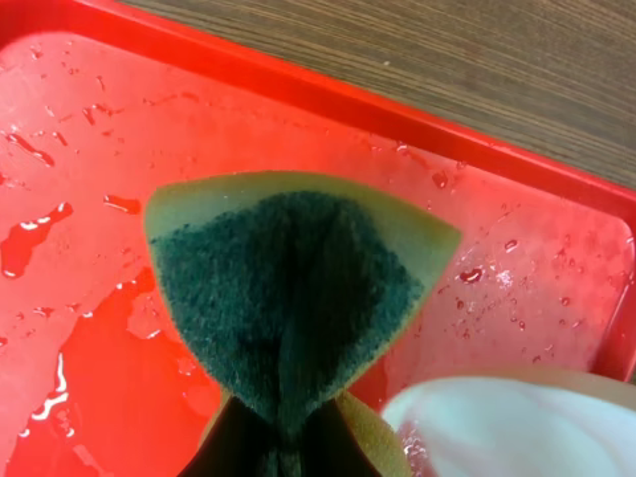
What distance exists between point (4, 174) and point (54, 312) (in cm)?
6.7

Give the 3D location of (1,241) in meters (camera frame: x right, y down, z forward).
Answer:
(-0.142, 0.001, 0.181)

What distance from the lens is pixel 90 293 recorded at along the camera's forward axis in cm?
19.7

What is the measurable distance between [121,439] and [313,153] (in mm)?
179

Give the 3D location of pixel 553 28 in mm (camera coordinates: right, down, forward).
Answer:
(127, -114, 243)

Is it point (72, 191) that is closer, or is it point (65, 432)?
point (72, 191)

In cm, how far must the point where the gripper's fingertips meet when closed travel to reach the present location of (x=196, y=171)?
13.3

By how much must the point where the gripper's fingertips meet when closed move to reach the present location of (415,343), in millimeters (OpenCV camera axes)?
(65, 28, 163)

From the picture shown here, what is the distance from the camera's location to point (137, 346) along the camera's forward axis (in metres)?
0.21

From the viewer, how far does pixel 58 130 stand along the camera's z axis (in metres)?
0.18

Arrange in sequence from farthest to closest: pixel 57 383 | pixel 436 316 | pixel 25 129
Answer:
pixel 436 316, pixel 57 383, pixel 25 129

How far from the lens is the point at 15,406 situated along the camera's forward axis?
197mm

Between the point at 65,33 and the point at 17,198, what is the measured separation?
0.242ft

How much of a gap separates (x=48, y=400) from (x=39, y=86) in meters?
0.15

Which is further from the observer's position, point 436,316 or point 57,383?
point 436,316

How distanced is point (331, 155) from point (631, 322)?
0.23 meters

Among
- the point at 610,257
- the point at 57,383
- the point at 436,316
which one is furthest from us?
the point at 610,257

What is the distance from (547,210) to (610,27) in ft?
0.35

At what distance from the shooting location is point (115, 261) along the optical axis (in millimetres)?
197

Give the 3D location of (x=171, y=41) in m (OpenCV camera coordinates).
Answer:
(-0.062, -0.083, 0.176)

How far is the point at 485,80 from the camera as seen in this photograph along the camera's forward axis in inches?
9.34

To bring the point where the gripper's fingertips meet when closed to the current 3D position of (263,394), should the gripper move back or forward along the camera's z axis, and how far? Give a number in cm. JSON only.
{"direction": "back", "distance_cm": 3.3}

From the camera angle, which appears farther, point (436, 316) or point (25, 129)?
point (436, 316)

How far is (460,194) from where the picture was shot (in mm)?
244

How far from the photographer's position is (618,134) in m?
0.27

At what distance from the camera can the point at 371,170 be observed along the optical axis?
0.23 metres

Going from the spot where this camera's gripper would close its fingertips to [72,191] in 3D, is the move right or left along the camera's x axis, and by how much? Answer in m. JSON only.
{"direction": "left", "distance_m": 0.102}
